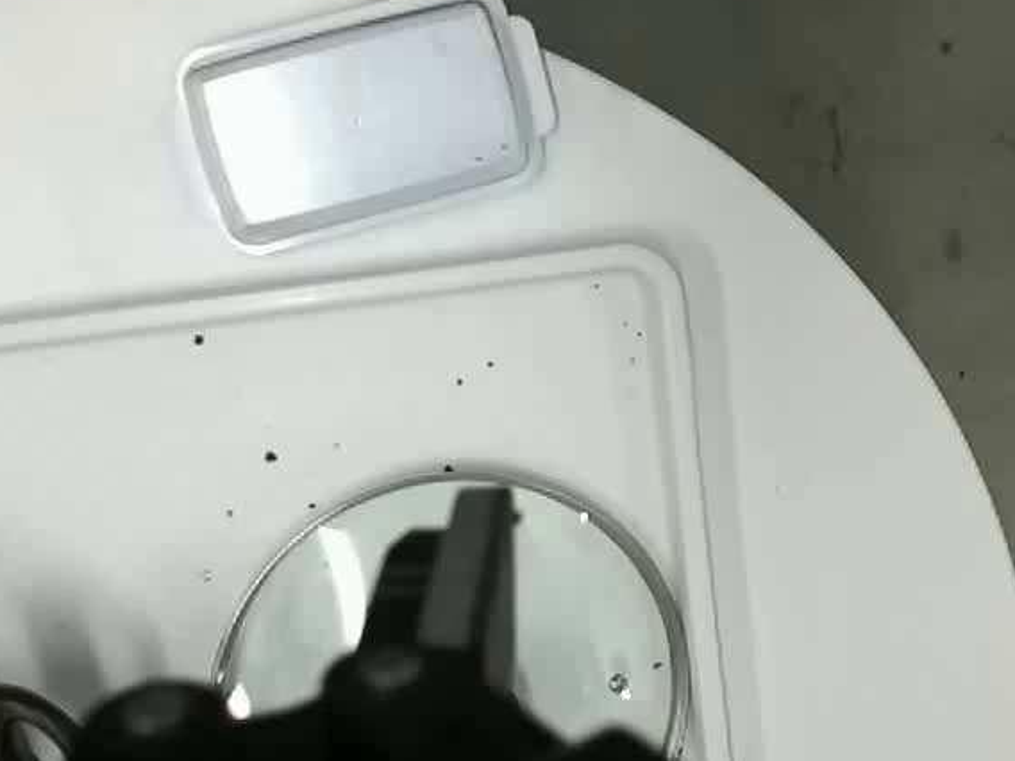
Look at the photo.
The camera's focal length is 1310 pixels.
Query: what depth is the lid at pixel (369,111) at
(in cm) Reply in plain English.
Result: Depth: 63 centimetres.
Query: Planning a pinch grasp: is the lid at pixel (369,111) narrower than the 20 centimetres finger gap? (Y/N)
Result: Y
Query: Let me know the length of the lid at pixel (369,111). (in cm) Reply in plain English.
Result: I'd put the lid at pixel (369,111) at 17 centimetres.
